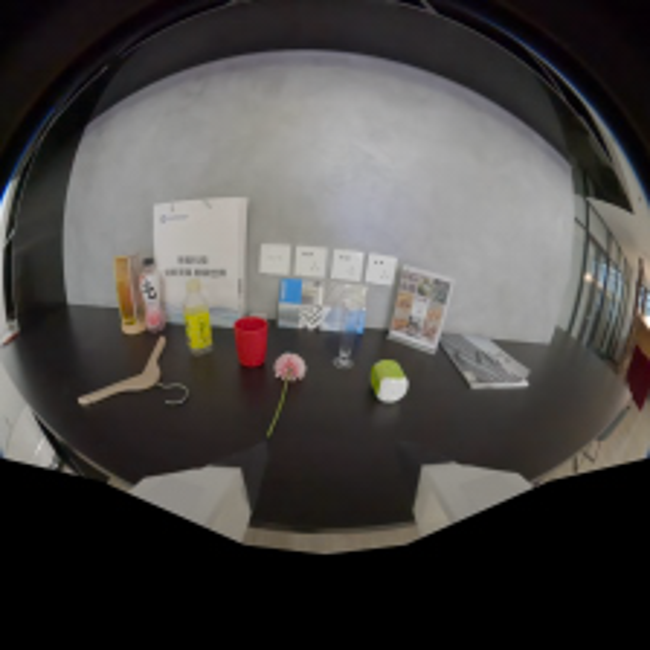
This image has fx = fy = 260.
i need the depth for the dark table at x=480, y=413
That's 43.4 centimetres.

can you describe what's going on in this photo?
a fisheye view shows a dark table against a grey wall, with an assortment of everyday items spread across it. there are bottles, a cup, a hanger, a flower and some printed material, and two pale gripper fingers reach in from the bottom.

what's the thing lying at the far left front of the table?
a wooden clothes hanger

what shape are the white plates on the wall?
they're roughly square.

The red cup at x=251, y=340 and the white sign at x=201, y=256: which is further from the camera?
The white sign, I'd say.

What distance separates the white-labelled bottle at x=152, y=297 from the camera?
55.9 centimetres or so.

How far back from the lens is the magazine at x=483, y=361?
The camera is 62.4 centimetres from the magazine at x=483, y=361.

